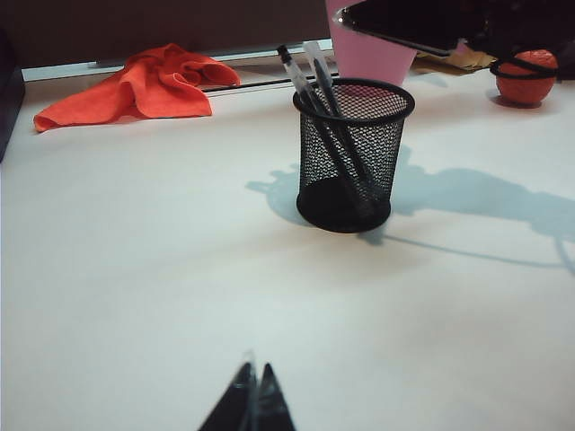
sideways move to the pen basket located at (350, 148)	right: 46mm
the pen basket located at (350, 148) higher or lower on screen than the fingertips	higher
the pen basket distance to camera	286mm
